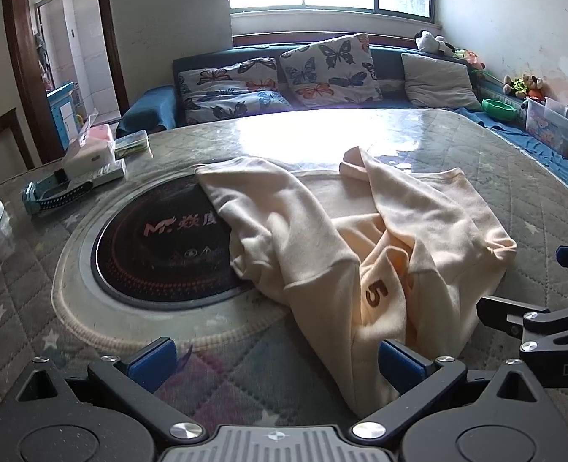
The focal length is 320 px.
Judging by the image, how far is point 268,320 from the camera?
22.1 cm

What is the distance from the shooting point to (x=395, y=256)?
19.2 centimetres

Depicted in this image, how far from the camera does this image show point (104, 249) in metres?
0.303

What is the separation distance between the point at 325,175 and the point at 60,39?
4.593m

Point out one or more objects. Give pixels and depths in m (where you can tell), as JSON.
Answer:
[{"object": "bench", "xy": [547, 145]}, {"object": "sofa", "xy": [386, 69], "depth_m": 1.954}]

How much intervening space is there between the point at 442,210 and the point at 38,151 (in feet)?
9.012

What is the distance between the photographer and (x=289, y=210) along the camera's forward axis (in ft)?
0.893

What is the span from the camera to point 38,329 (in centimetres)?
21.2

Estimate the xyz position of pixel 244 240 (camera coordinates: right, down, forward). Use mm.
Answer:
(-33, 8, 256)

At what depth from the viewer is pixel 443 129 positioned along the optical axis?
54.5 cm

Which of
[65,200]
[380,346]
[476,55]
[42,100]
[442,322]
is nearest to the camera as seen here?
[380,346]

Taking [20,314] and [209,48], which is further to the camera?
[209,48]

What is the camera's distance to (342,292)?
18.1cm

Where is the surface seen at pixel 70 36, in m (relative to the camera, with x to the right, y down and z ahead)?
(-2.782, -2.711, 2.839)

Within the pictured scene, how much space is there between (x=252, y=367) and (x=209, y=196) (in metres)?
0.224

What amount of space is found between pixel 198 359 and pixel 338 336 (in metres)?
0.097

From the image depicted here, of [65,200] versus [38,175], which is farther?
[38,175]

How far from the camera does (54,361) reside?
0.187 meters
